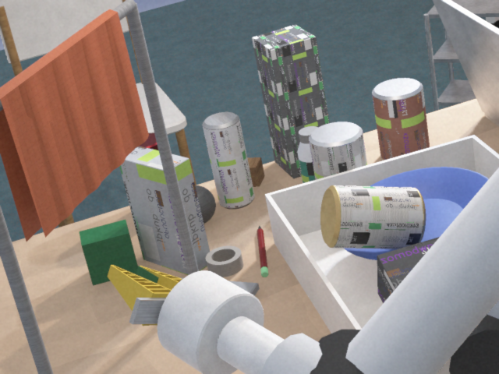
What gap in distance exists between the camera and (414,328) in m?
0.847

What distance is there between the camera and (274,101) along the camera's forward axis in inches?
63.26

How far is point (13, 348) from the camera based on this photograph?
4.468 ft

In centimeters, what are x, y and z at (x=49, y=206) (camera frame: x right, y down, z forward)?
(-19.6, 1.9, 107.8)

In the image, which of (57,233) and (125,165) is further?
(57,233)

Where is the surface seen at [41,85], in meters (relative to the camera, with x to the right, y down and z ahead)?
(-0.201, -0.099, 1.066)

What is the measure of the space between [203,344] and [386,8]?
4.432 m

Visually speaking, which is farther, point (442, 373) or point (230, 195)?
point (230, 195)

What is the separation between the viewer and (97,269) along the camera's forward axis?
145.7 centimetres

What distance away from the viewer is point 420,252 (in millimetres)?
1236

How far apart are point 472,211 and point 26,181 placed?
448 millimetres

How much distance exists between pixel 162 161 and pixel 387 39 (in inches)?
143.50

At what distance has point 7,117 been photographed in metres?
1.018

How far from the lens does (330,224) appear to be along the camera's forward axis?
128.8cm

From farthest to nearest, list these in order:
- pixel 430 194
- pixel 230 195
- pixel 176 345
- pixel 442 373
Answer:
pixel 230 195 → pixel 430 194 → pixel 442 373 → pixel 176 345

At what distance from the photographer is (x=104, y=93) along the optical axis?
1166 mm

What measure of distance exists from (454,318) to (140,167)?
644mm

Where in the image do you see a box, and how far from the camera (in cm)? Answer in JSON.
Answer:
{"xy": [160, 209], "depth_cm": 142.0}
